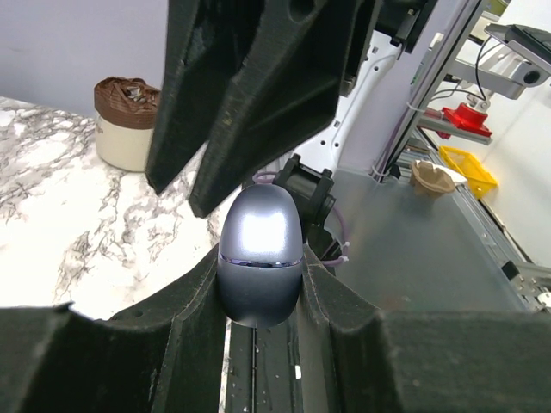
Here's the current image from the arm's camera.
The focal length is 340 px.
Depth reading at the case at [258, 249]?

11.0 cm

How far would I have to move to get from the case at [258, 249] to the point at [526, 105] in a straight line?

300.2 cm

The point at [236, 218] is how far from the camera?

11.6 cm

